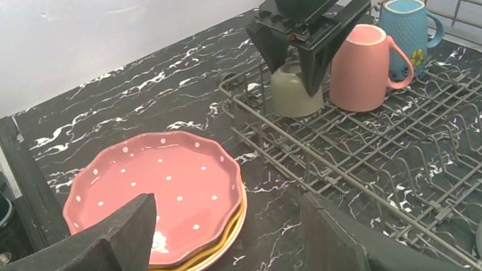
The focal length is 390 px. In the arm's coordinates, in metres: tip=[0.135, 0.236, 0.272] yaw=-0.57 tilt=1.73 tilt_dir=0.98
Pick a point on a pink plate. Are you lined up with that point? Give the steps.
Pink plate: pixel (175, 165)
Where the gripper would land if lowered straight down: below the picture
Gap right in the picture ~ -0.085 m
Gap up in the picture ~ 0.247 m
Picture right, in the arm's axes = (cos(yaw), sin(yaw)) = (cos(-0.57), sin(-0.57)) = (0.842, -0.540)
Picture up, in the arm's axes = (-sin(yaw), cos(yaw)) = (0.540, 0.842)
Move = gap right * picture right + gap up * picture up = -0.085 * (0.842, -0.540) + 0.247 * (0.540, 0.842) = (0.062, 0.254) m
Target = tip + move = (0.135, 0.236) + (0.062, 0.254) = (0.197, 0.490) m
Distance to move = sqrt(0.062**2 + 0.254**2) = 0.261 m
Lined up (within 0.02 m)? 0.261 >= 0.02, so no
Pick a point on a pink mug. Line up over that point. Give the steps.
Pink mug: pixel (359, 84)
Where the gripper would land if lowered straight down: below the picture
Gap right in the picture ~ 0.165 m
Gap up in the picture ~ 0.362 m
Picture right, in the arm's axes = (cos(yaw), sin(yaw)) = (cos(-0.57), sin(-0.57)) = (0.842, -0.540)
Picture up, in the arm's axes = (-sin(yaw), cos(yaw)) = (0.540, 0.842)
Move = gap right * picture right + gap up * picture up = 0.165 * (0.842, -0.540) + 0.362 * (0.540, 0.842) = (0.334, 0.216) m
Target = tip + move = (0.135, 0.236) + (0.334, 0.216) = (0.469, 0.452) m
Distance to move = sqrt(0.334**2 + 0.216**2) = 0.398 m
Lined up before the move (within 0.02 m)? 0.398 >= 0.02, so no
